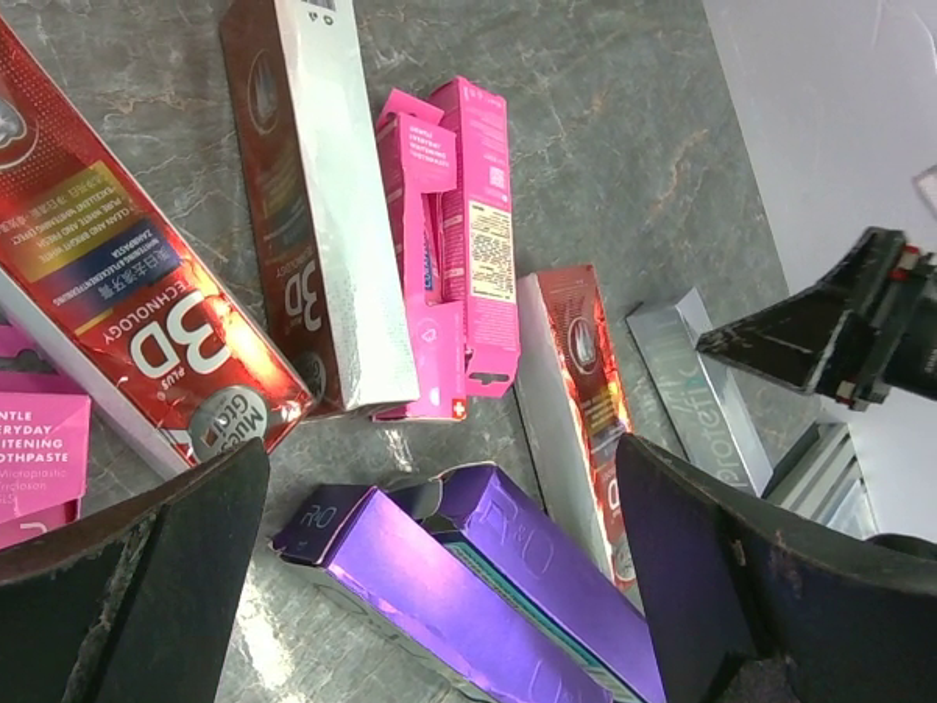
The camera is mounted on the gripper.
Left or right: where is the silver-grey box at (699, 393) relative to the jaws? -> For the silver-grey box at (699, 393), it's right.
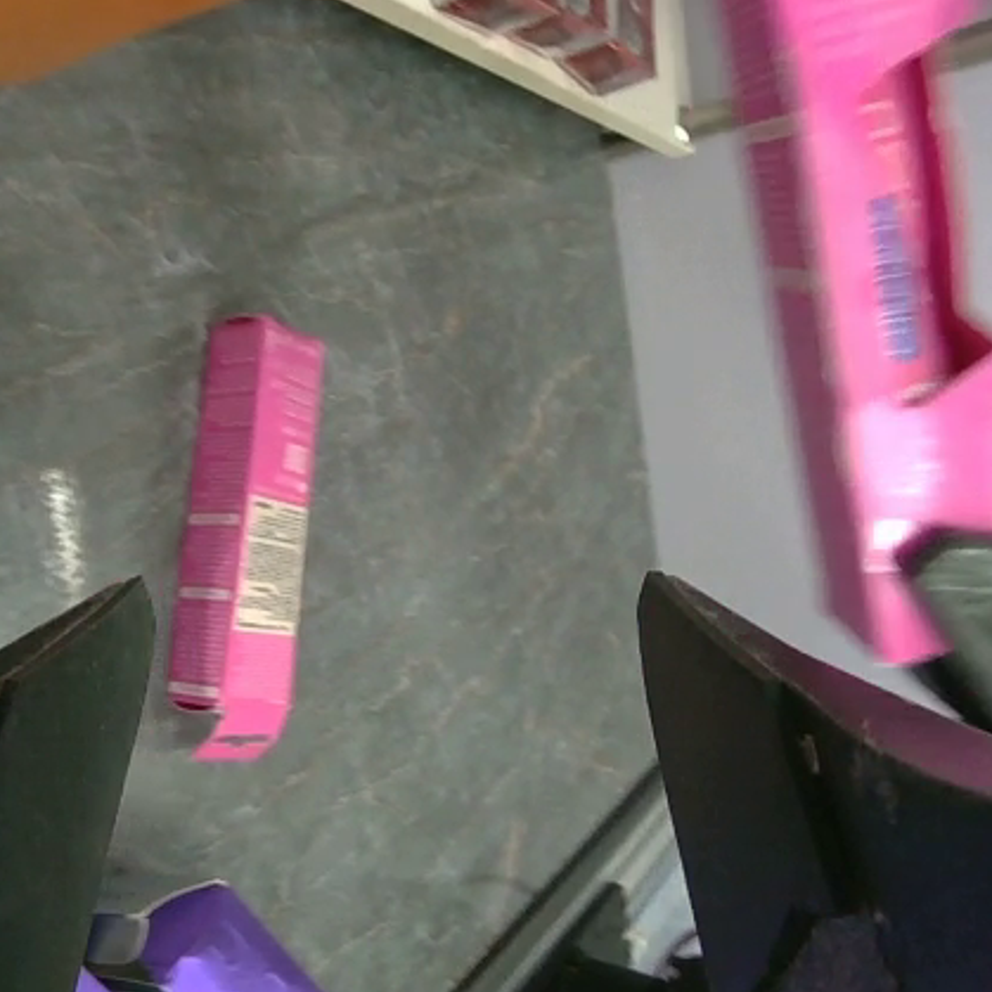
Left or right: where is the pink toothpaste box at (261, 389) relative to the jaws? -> For the pink toothpaste box at (261, 389), it's left.
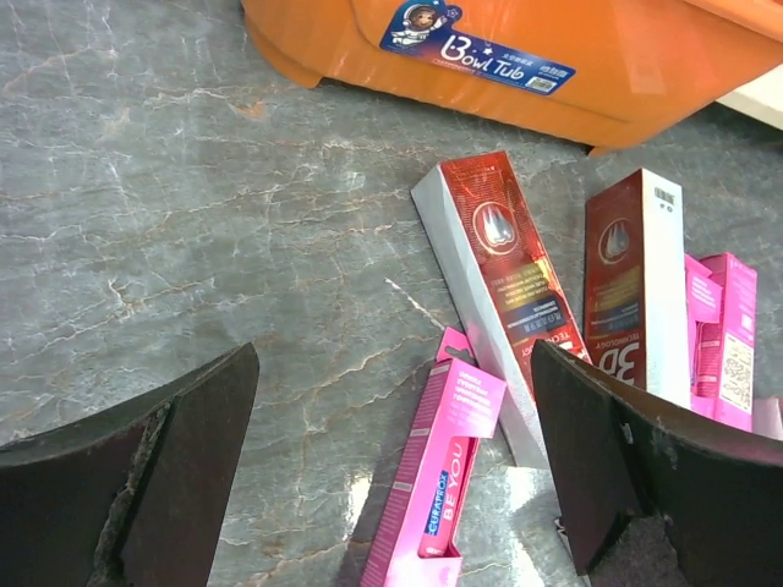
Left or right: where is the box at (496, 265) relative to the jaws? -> For the box at (496, 265), it's right.
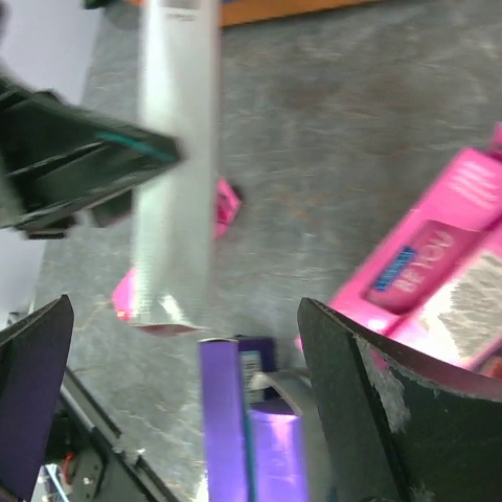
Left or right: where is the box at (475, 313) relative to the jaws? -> For the box at (475, 313), it's right.
